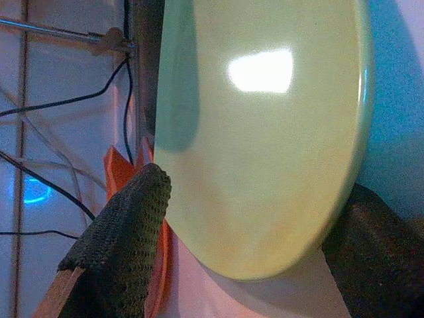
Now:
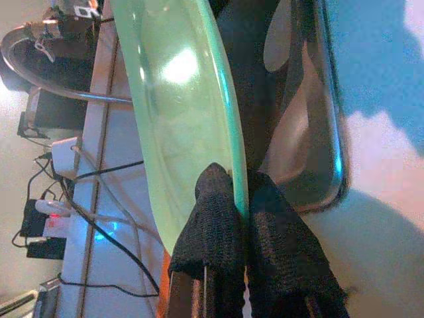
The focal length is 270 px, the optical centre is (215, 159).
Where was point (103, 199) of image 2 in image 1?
[30, 141]
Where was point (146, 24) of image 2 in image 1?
out of view
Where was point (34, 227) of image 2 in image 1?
out of view
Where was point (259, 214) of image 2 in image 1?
on the gripper
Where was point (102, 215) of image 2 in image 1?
[31, 159]
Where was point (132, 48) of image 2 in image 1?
out of view
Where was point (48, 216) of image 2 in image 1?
out of view
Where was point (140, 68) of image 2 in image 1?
out of view
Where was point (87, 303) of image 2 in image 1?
[23, 251]
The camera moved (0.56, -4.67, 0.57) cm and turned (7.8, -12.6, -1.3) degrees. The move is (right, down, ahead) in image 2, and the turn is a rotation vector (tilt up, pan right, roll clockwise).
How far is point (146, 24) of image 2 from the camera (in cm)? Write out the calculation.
Same point in image 1: out of view, so can't triangulate
Depth by eye ~ 17.7 cm
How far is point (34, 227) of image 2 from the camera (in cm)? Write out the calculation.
Same point in image 1: out of view, so can't triangulate
Depth by eye ~ 55.1 cm
